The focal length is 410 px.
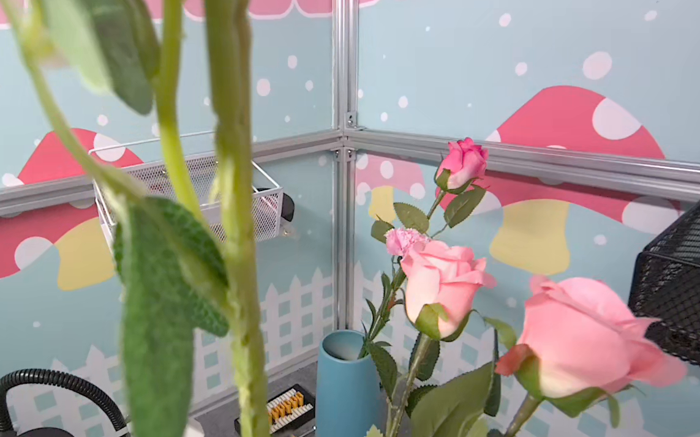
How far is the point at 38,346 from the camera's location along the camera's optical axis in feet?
1.790

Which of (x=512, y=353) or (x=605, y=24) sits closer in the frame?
(x=512, y=353)

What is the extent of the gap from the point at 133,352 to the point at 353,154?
810 mm

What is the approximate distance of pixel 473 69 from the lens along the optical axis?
670mm

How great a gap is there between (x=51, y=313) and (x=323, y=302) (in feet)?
1.860

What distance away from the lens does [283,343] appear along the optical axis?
0.900m

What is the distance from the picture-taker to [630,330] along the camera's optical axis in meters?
0.213

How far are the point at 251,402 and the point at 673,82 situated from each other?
577mm

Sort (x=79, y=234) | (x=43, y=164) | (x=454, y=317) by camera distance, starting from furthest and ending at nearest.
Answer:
(x=79, y=234), (x=43, y=164), (x=454, y=317)

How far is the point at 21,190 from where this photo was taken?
476 mm

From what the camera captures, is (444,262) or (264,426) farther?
(444,262)

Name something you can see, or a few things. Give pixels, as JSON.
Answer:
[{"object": "blue flower stem", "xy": [240, 297]}]

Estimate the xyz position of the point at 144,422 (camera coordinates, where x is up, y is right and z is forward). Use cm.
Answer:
(-3.8, -4.0, 7.2)

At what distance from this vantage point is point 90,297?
1.928ft

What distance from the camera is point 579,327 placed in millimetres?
209

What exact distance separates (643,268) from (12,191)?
68.5cm

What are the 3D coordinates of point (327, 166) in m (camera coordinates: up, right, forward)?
(0.098, -0.053, 0.865)

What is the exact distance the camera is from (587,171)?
22.01 inches
